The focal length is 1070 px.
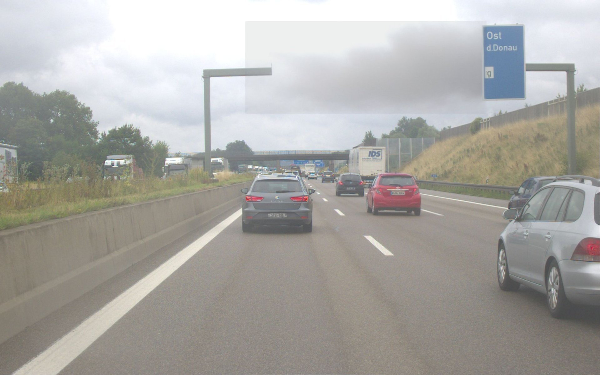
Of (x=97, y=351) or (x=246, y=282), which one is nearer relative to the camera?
(x=97, y=351)

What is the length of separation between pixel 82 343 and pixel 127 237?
6.64 metres

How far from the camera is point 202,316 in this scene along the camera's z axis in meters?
11.3

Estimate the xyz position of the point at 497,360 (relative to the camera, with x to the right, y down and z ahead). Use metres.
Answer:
(1.66, 1.45, 8.87)

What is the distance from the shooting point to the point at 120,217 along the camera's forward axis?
1587 centimetres

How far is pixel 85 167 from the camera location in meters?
22.8

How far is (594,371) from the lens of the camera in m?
8.38

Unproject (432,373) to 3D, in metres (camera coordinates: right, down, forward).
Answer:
(1.03, 1.43, 8.13)

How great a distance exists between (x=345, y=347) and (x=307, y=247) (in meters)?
11.9

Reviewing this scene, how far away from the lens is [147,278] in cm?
1480

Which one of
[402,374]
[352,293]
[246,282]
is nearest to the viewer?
[402,374]

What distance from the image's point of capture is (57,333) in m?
10.1

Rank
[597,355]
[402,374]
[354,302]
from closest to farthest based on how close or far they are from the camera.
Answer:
[402,374] → [597,355] → [354,302]

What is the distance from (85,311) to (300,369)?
3961 millimetres

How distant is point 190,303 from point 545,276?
13.1 ft

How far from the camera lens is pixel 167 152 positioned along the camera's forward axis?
117 feet

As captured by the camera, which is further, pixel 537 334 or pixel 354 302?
pixel 354 302

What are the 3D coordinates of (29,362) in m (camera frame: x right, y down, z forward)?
(-2.14, 1.42, 8.54)

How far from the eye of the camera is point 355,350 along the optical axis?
9207mm

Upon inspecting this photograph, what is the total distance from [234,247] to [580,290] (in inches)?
453

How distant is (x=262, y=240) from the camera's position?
2340cm

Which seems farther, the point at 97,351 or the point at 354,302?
the point at 354,302

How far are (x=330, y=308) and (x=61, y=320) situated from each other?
9.73ft
